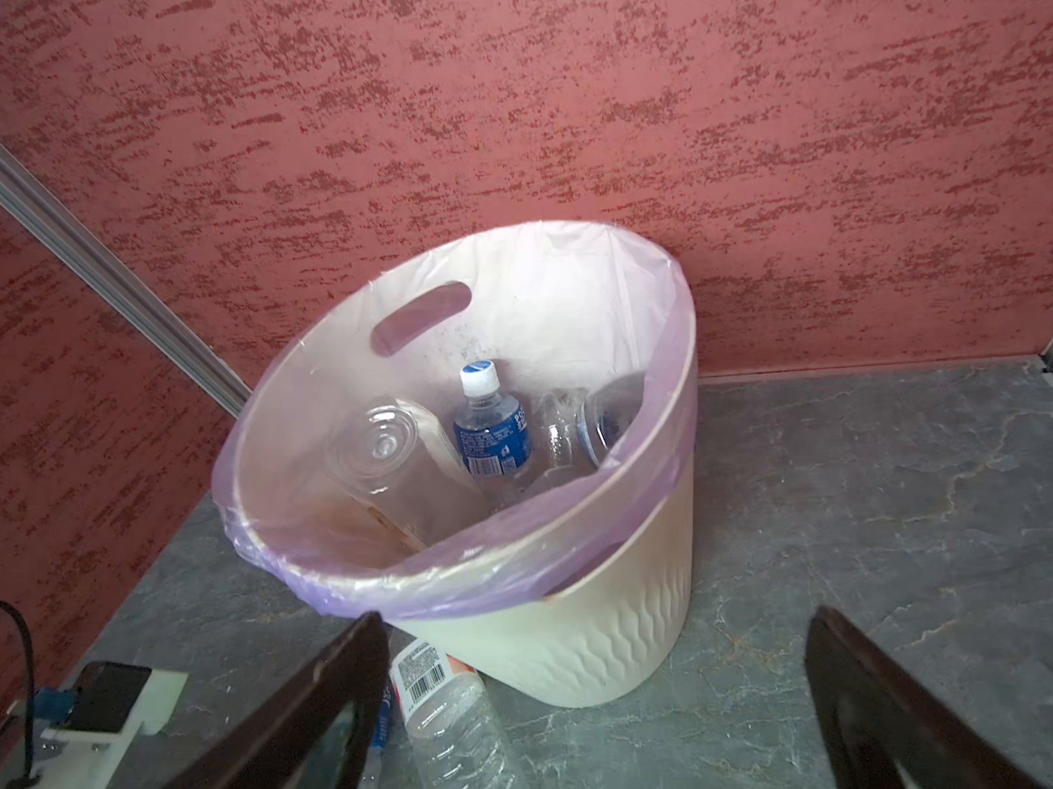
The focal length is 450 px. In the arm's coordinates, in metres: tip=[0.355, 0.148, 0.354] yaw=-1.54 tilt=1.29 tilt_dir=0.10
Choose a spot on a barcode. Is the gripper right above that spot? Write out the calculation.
Barcode: at (429, 680)
Going straight down, the gripper lands: below the image
Gap right in the image ≈ -0.199 m
Gap up in the image ≈ 0.076 m
Image right, in the arm's axes = (cos(yaw), sin(yaw)) = (cos(-1.54), sin(-1.54)) = (0.031, -1.000)
Image up, in the arm's axes = (-sin(yaw), cos(yaw)) = (1.000, 0.031)
Move = gap right · image right + gap up · image up = -0.199 · (0.031, -1.000) + 0.076 · (1.000, 0.031) = (0.070, 0.201) m
Target = tip + move = (0.355, 0.148) + (0.070, 0.201) = (0.425, 0.349) m
Distance to move = √(0.070² + 0.201²) = 0.213 m
Lined up (within 0.02 m)? 0.213 ≥ 0.02, so no
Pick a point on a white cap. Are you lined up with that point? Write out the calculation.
White cap: at (477, 376)
Going straight down, the gripper lands: below the image
Gap right in the image ≈ -0.124 m
Gap up in the image ≈ 0.246 m
Image right, in the arm's axes = (cos(yaw), sin(yaw)) = (cos(-1.54), sin(-1.54)) = (0.031, -1.000)
Image up, in the arm's axes = (-sin(yaw), cos(yaw)) = (1.000, 0.031)
Move = gap right · image right + gap up · image up = -0.124 · (0.031, -1.000) + 0.246 · (1.000, 0.031) = (0.242, 0.132) m
Target = tip + move = (0.355, 0.148) + (0.242, 0.132) = (0.597, 0.280) m
Distance to move = √(0.242² + 0.132²) = 0.276 m
Lined up (within 0.02 m)? 0.276 ≥ 0.02, so no
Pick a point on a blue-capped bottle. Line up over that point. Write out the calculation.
Blue-capped bottle: at (490, 423)
Going straight down, the gripper lands: below the image
Gap right in the image ≈ -0.122 m
Gap up in the image ≈ 0.225 m
Image right, in the arm's axes = (cos(yaw), sin(yaw)) = (cos(-1.54), sin(-1.54)) = (0.031, -1.000)
Image up, in the arm's axes = (-sin(yaw), cos(yaw)) = (1.000, 0.031)
Move = gap right · image right + gap up · image up = -0.122 · (0.031, -1.000) + 0.225 · (1.000, 0.031) = (0.221, 0.129) m
Target = tip + move = (0.355, 0.148) + (0.221, 0.129) = (0.576, 0.277) m
Distance to move = √(0.221² + 0.129²) = 0.256 m
Lined up before the move (within 0.02 m)? 0.256 ≥ 0.02, so no
